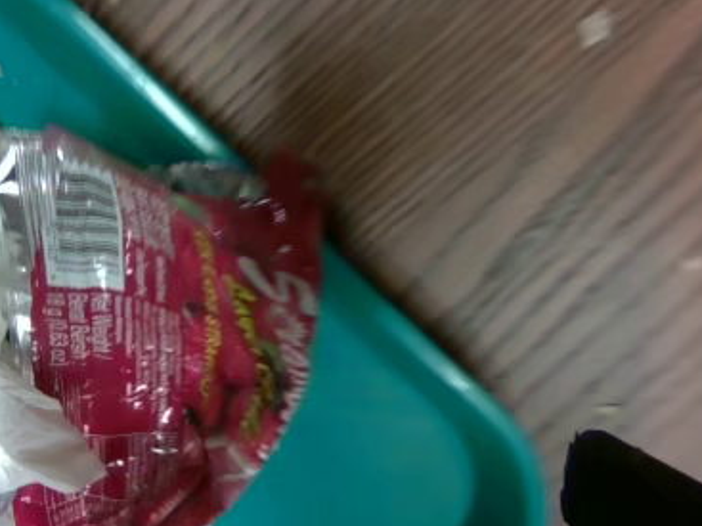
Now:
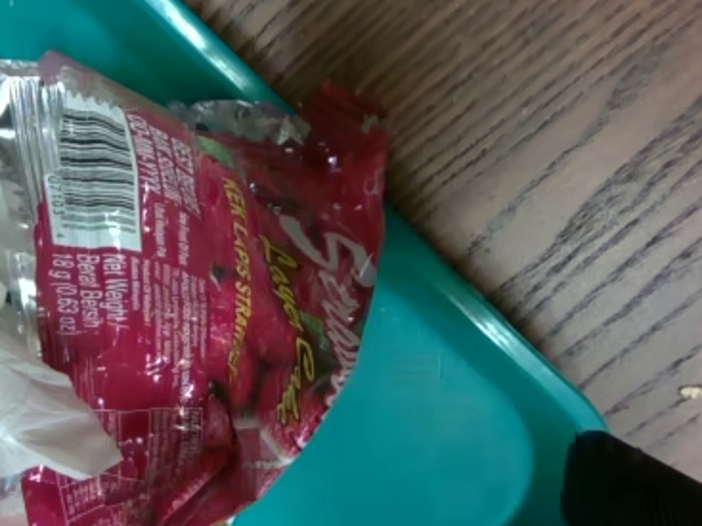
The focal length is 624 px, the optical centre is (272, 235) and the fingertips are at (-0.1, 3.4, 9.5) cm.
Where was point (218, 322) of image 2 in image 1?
[191, 353]
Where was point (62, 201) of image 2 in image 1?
[56, 248]
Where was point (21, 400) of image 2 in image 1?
[18, 422]
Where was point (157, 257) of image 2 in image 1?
[138, 295]
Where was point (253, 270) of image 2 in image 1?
[220, 306]
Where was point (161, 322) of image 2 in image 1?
[141, 353]
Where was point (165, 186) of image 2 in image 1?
[145, 235]
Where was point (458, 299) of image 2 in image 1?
[399, 330]
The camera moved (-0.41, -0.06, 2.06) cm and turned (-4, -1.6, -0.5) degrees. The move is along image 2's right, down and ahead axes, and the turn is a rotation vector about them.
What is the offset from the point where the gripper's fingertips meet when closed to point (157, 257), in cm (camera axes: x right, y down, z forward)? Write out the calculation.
Match in image 1: (138, 295)
Lens distortion: small
With the camera's turn undone = (138, 295) rotated by (4, 1.6, 0.5) degrees = (156, 250)
Shift in y = 250 - 257 = -7 px, too small to triangulate
Depth by eye ≈ 9.9 cm
Right of the camera = (x - centre x) * depth / focal length = (157 - 272) * 9.9 / 624 = -1.8 cm
Down from the camera = (y - centre y) * depth / focal length = (257 - 235) * 9.9 / 624 = 0.3 cm
Offset = (right, down, depth) - fingertips = (-1.8, 0.3, 9.9) - (-0.1, 3.4, 9.5) = (-1.7, -3.1, 0.4) cm
Would the fingertips close on that exact spot? no
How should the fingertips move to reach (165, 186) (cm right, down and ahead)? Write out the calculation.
Match in image 1: (145, 235)
Lens distortion: small
With the camera's turn undone = (145, 235) rotated by (4, 1.6, 0.5) degrees = (163, 190)
Shift in y = 190 - 186 = 4 px, too small to triangulate
Depth by eye ≈ 9.7 cm
Right of the camera = (x - centre x) * depth / focal length = (165 - 272) * 9.7 / 624 = -1.7 cm
Down from the camera = (y - centre y) * depth / focal length = (186 - 235) * 9.7 / 624 = -0.8 cm
Offset = (right, down, depth) - fingertips = (-1.7, -0.8, 9.7) - (-0.1, 3.4, 9.5) = (-1.6, -4.2, 0.2) cm
Would the fingertips close on that exact spot? no
